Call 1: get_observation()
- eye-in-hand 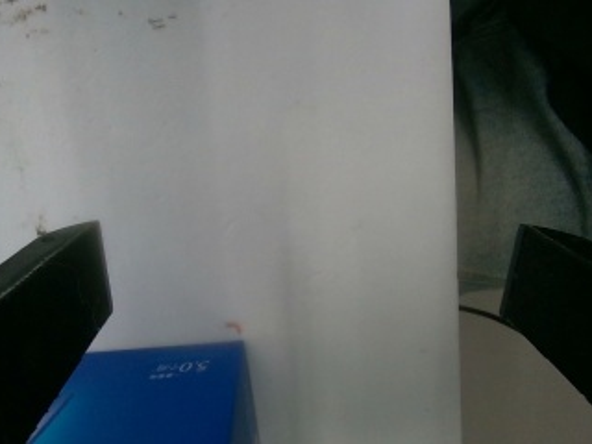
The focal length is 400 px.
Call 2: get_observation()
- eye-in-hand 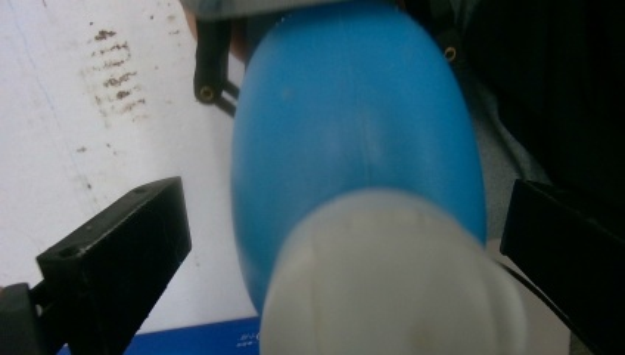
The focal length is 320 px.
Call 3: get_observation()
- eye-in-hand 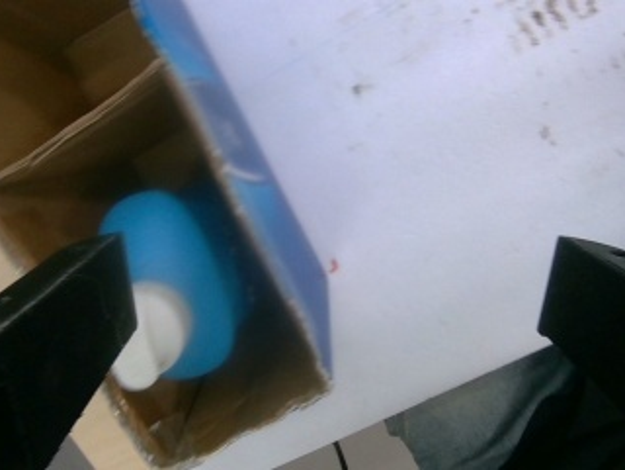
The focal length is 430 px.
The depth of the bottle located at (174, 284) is 159 mm.
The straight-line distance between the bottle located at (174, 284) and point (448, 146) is 243 mm.
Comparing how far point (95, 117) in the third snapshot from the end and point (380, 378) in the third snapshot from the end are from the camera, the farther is point (380, 378) in the third snapshot from the end.
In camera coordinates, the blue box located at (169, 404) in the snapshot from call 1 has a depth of 202 mm.
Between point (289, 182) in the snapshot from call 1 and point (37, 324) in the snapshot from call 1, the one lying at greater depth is point (289, 182) in the snapshot from call 1.
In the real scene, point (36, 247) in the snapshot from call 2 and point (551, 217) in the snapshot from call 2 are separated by 380 mm, point to point.
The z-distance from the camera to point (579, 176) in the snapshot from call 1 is 337 mm.
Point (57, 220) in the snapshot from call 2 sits 284 mm from the camera.
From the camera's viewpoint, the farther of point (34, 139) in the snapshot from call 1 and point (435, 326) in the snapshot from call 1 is point (435, 326) in the snapshot from call 1.
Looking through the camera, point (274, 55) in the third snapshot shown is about 312 mm away.
